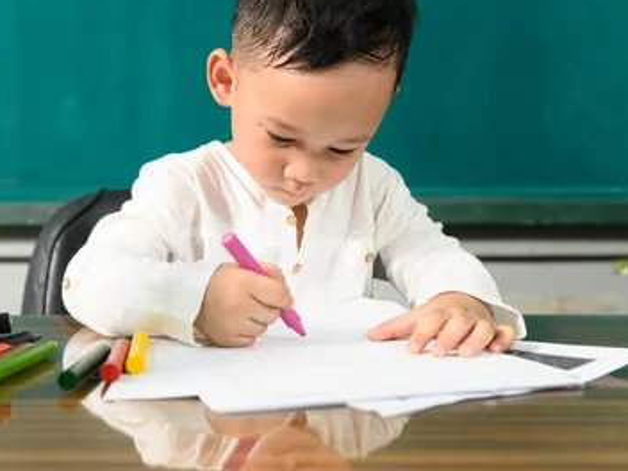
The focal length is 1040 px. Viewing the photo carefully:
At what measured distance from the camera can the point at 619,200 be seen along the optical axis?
1.61 meters

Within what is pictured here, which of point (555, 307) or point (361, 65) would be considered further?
point (555, 307)

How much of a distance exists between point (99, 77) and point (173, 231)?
0.57m

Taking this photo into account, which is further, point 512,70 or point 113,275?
point 512,70

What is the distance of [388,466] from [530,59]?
4.09 ft

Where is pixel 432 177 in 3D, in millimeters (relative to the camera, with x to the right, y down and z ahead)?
(189, -93, 1675)

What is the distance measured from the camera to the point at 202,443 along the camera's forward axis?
0.55 metres

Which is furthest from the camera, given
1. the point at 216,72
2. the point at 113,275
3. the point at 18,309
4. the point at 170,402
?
the point at 18,309

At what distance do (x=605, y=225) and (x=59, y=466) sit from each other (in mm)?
1275

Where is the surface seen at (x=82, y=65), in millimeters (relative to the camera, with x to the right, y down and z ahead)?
(-363, -268, 1618)

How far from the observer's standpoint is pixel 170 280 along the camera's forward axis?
0.89 meters

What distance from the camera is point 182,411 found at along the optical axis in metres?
0.63

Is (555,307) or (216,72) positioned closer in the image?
(216,72)

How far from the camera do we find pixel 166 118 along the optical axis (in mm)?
1635

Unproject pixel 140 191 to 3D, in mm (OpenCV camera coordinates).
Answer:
(-196, -49, 1161)

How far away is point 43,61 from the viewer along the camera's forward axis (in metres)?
1.61

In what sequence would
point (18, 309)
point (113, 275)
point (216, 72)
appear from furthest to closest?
point (18, 309), point (216, 72), point (113, 275)

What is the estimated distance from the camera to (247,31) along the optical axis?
1.05 meters

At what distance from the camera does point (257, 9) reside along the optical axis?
1.05 m

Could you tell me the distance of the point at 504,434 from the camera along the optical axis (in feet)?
1.91

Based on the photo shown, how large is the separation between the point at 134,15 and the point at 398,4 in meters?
0.69

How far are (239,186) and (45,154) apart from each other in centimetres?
58

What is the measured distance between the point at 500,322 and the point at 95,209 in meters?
0.53
